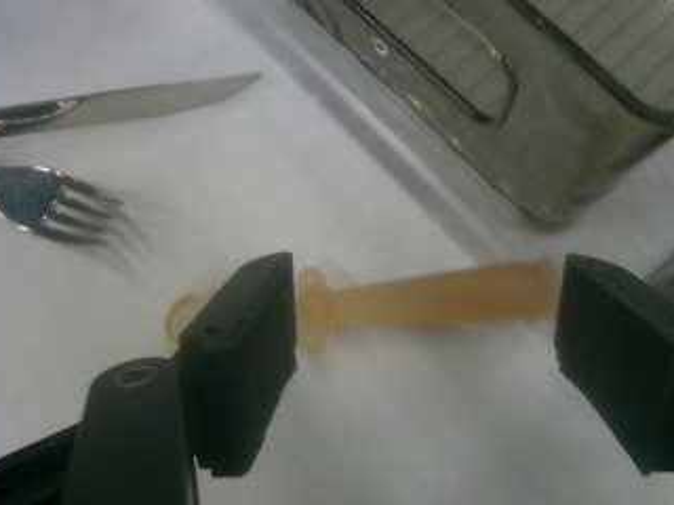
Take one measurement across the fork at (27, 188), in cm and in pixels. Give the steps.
Real size ≈ 2.2 cm
Opposite edges: (16, 223), (35, 167)
Apparent size = √((35 − 16)² + (223 − 167)²) = 59 px
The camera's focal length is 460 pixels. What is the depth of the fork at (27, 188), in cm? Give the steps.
Distance from the camera = focal length × real size / apparent size = 460 × 2.2 / 59 = 17.2 cm
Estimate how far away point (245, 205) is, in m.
0.16
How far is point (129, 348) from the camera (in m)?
0.15
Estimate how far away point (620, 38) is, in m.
0.17
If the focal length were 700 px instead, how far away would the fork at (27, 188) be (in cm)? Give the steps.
Distance from the camera = focal length × real size / apparent size = 700 × 2.2 / 59 = 26.1 cm
